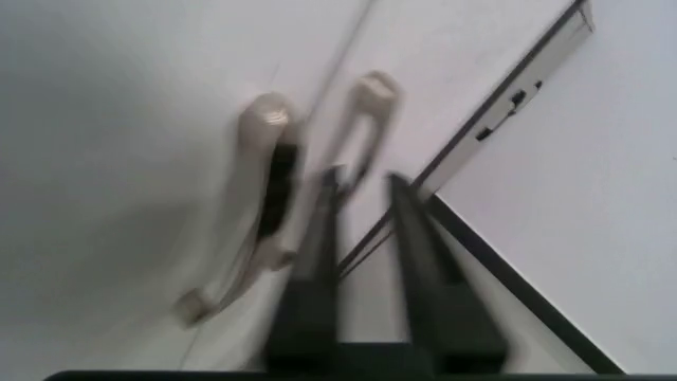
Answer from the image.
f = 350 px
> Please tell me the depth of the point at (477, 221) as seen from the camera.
approx. 77.5 cm
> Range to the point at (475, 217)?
approx. 77.5 cm
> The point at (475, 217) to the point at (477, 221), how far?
approx. 1.1 cm
